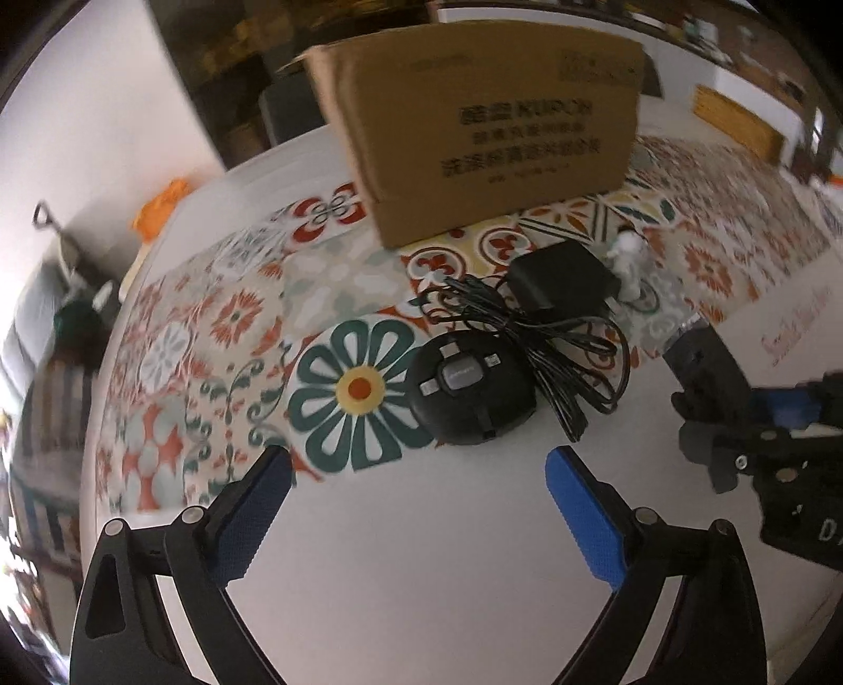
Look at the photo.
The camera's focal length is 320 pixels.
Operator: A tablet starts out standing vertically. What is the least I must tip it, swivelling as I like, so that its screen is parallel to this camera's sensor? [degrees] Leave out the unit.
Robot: 55
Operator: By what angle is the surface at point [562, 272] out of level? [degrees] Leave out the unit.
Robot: 4
